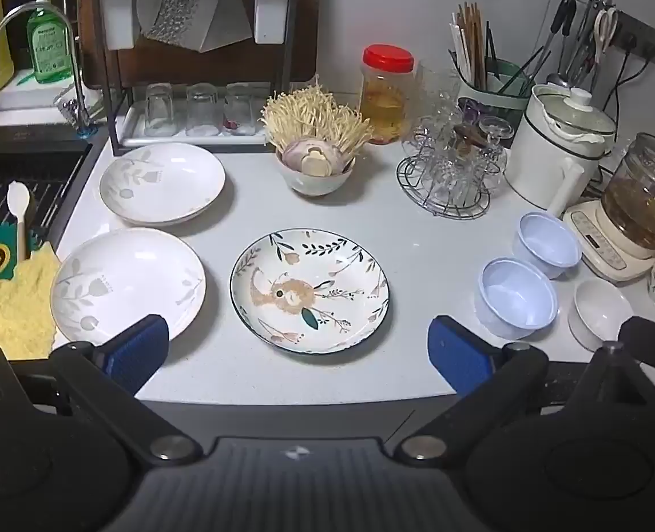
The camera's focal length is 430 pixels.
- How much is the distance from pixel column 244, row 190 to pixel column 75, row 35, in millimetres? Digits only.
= 424
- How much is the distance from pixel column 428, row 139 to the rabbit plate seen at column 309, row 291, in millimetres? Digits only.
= 326
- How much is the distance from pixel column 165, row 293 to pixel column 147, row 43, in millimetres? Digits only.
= 418
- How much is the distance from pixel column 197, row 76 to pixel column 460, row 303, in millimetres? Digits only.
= 545
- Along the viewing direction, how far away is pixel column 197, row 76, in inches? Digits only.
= 25.4
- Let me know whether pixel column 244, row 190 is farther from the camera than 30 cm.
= yes
